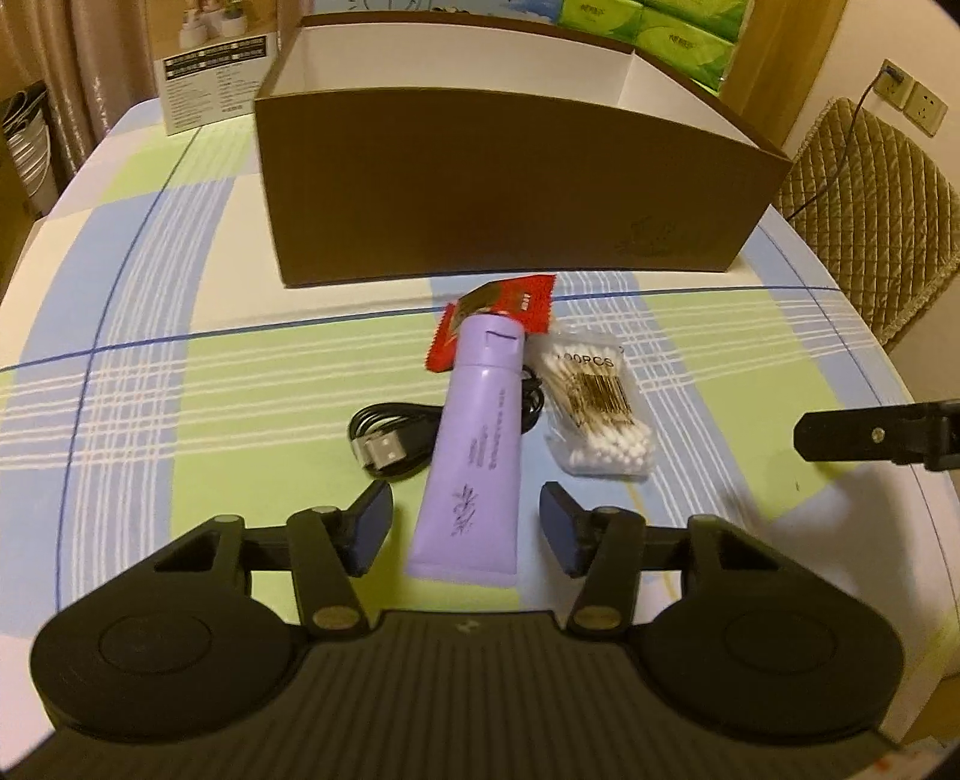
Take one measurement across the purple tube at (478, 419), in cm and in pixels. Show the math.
True size ≈ 11.2 cm
Edges: (460, 582), (490, 314)
Size in pixels = √((490 − 460)² + (582 − 314)²) = 270 px
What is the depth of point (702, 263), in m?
0.312
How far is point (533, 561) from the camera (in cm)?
18.3
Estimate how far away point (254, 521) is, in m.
0.174
